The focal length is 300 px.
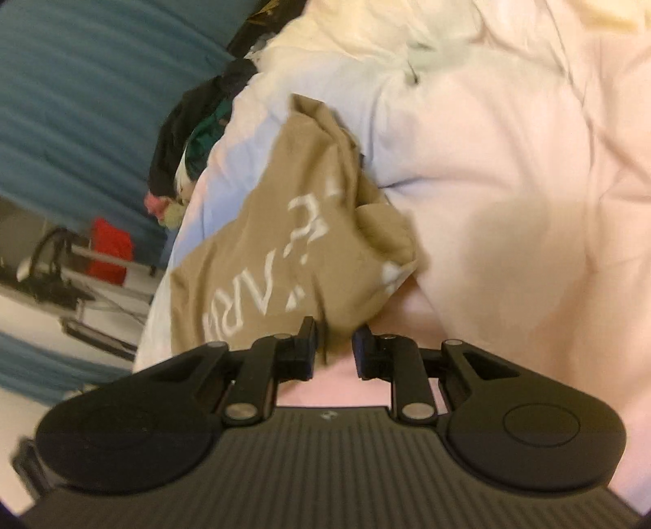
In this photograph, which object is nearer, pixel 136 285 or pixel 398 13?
pixel 398 13

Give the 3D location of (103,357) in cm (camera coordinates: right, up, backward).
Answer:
(-146.9, -65.5, -145.5)

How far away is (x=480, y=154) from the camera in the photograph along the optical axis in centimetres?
13.9

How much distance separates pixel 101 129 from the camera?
0.89 m

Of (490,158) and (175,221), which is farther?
(175,221)

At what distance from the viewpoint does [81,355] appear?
1.35 meters

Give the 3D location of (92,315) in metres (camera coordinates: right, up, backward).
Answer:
(-1.369, -0.343, -1.310)

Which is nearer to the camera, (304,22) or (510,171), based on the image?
(510,171)

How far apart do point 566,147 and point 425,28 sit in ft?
0.58

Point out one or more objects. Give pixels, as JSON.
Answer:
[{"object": "duvet", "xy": [508, 203]}]

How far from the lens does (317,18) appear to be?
0.31 metres

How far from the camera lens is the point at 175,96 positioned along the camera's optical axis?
3.278 ft

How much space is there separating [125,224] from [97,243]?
290 millimetres

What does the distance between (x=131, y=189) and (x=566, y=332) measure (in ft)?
4.66

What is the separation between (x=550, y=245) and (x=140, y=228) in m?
1.45

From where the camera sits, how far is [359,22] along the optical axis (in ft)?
0.85

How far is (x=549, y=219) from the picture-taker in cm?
11.8

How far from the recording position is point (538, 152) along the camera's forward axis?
123mm
